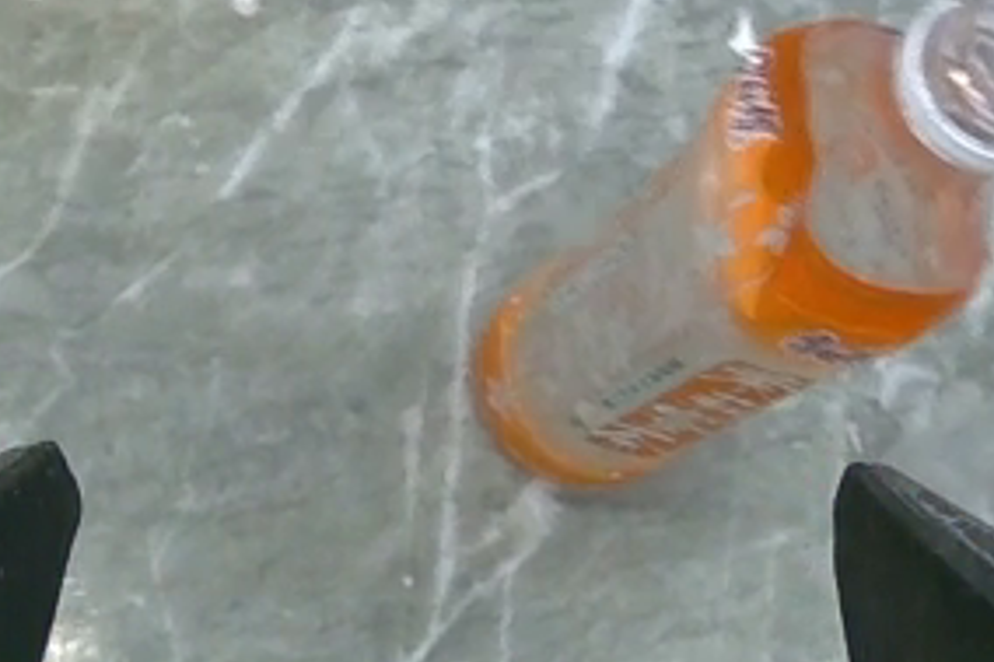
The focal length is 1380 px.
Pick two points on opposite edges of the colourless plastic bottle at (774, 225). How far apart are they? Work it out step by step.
True size ≈ 5.9 cm
Edge pixels: (690, 143), (899, 346)
Size in pixels = √((899 − 690)² + (346 − 143)²) = 291 px
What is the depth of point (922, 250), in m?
0.25
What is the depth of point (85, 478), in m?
0.37
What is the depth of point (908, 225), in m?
0.24
